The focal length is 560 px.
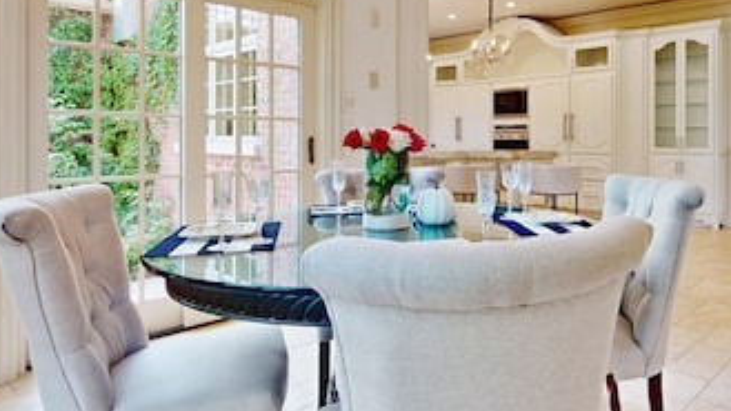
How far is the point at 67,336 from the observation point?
1.43 meters

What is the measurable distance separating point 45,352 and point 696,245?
510 cm

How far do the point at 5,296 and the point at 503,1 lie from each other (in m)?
5.61

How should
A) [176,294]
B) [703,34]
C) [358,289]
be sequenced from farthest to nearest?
[703,34] → [176,294] → [358,289]

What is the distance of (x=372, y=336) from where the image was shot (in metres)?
0.85

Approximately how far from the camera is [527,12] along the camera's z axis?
23.1ft

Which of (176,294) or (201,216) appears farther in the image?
(201,216)

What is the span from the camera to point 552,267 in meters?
0.76

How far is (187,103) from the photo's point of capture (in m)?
3.20

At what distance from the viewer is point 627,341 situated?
1648 millimetres

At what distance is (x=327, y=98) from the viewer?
3.62m

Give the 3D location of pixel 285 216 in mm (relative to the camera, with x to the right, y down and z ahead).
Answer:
(-282, 31, 2373)

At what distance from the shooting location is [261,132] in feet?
11.4

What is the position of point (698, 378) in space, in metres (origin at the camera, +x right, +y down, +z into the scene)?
(1.45, 0.76, 2.26)

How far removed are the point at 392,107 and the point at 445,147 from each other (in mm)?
4435

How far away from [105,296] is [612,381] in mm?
1623

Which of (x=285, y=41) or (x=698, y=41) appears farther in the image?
(x=698, y=41)

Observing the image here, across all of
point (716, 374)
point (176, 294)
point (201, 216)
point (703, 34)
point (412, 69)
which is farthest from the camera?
point (703, 34)

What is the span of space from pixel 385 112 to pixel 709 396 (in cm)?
263

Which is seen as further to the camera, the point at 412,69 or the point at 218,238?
the point at 412,69

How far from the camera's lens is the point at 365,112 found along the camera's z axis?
12.5ft

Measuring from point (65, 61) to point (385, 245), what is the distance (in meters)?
2.62

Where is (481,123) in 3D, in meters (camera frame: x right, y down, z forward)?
(1.71, -1.19, 7.84)
